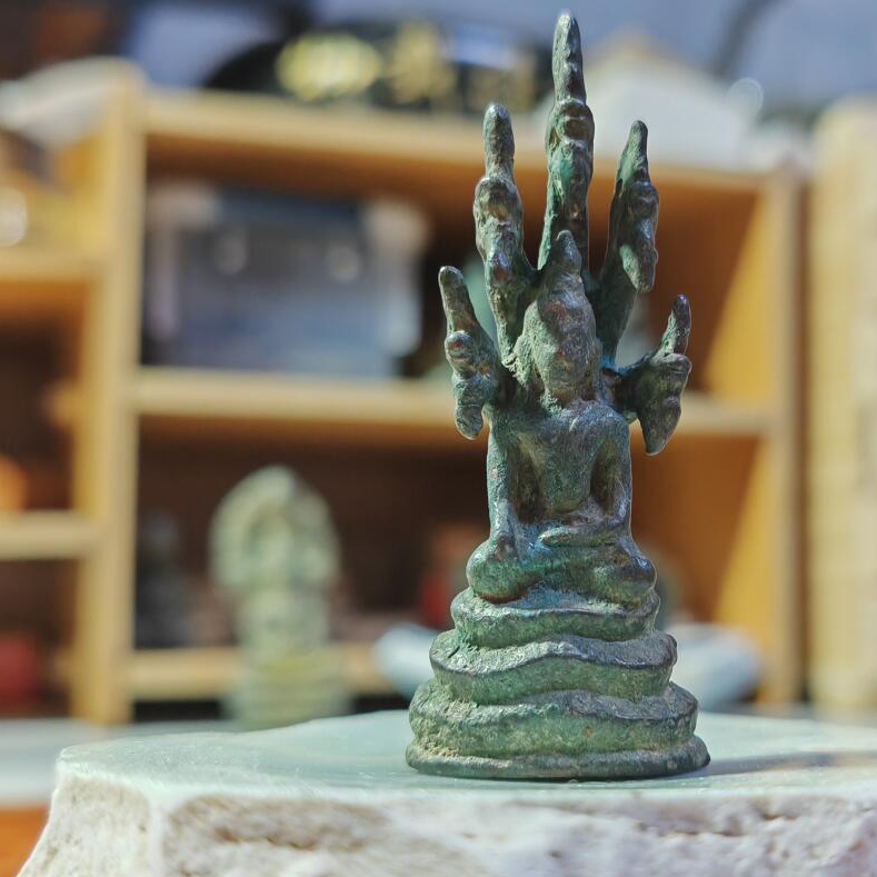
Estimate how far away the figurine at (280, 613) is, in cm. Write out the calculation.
Opposite edges: (262, 468), (299, 722)
Physical span: about 5.5 cm
Span in pixels = sqrt((299 - 262)^2 + (722 - 468)^2) = 257 px
Focal length: about 1560 px
Distance = focal length * physical span / span in pixels = 1560 * 5.5 / 257 = 33.4 cm
